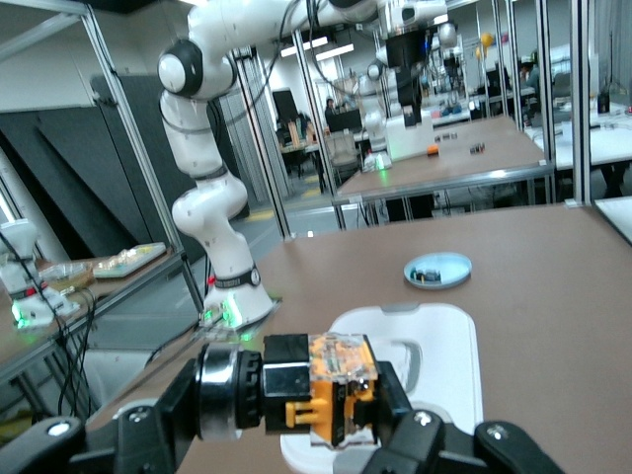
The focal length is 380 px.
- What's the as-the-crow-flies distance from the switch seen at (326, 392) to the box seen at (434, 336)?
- About 0.47 metres.
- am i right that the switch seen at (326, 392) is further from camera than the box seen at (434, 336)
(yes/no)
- No.
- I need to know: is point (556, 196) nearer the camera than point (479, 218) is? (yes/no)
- No.
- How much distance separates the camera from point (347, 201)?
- About 2.22 metres.
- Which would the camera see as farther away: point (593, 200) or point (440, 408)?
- Point (593, 200).
